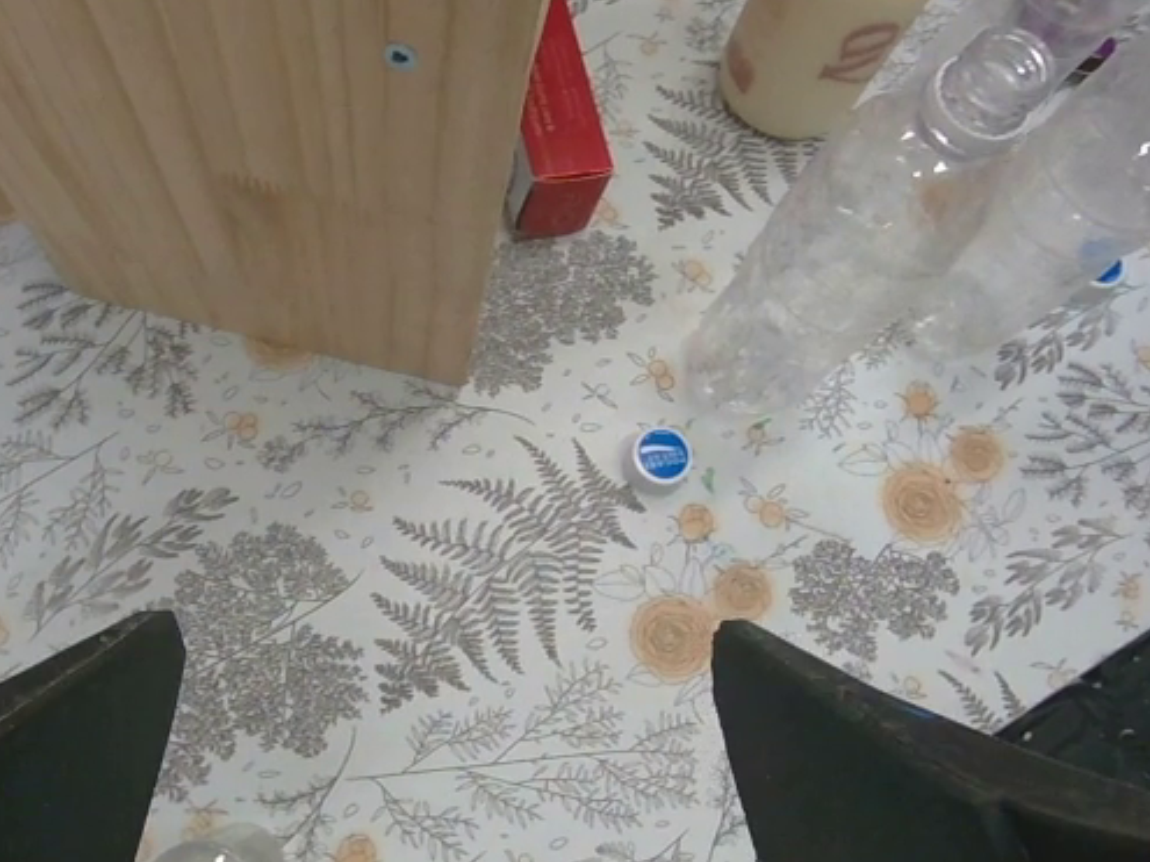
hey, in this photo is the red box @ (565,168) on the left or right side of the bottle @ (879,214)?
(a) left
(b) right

a

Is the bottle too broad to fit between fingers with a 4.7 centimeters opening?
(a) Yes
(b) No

a

